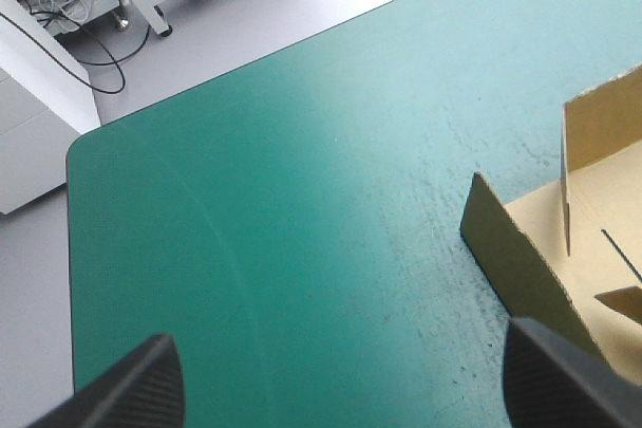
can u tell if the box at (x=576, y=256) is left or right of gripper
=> Right for the box at (x=576, y=256).
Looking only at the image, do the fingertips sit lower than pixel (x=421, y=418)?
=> No.
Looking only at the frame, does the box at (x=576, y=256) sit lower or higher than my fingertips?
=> In the frame, the box at (x=576, y=256) appears higher than the fingertips.
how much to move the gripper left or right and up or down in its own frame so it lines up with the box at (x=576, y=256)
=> It's 0.210 m right and 0.112 m down.
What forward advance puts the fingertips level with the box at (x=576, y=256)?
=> About 0.312 m.
